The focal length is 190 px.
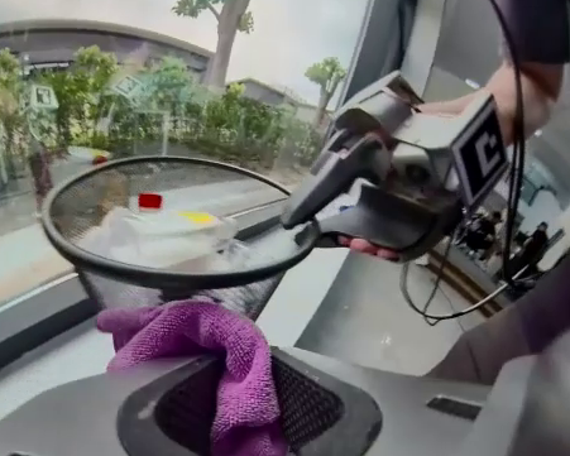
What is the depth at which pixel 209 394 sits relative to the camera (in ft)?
0.228

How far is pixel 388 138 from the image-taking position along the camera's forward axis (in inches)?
6.02

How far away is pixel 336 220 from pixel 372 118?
0.097 meters

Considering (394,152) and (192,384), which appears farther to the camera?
(394,152)

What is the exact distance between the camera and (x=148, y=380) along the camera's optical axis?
4.9cm

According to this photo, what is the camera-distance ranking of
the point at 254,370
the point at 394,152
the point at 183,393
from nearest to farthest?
1. the point at 183,393
2. the point at 254,370
3. the point at 394,152

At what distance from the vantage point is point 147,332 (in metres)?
0.072

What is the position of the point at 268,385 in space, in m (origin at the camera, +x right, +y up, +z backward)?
(-0.005, -0.077, -0.075)

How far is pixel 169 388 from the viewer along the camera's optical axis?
4.9 cm

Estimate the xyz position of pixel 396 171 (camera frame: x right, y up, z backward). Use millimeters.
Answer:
(94, 49, -157)

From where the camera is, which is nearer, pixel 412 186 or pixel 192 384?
pixel 192 384

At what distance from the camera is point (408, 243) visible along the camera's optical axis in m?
0.155

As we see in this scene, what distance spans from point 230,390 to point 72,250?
119mm

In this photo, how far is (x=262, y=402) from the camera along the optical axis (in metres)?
0.068

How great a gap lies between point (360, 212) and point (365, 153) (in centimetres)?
5.7

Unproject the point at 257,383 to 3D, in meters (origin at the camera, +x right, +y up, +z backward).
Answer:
(-0.010, -0.075, -0.074)

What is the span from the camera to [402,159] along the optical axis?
0.145m

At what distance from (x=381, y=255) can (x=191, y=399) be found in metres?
0.174

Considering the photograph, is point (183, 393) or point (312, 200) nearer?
point (183, 393)

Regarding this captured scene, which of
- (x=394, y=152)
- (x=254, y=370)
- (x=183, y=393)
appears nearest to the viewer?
(x=183, y=393)

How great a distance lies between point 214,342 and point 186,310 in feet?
0.076

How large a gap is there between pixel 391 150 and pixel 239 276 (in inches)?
6.16

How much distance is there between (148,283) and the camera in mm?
78
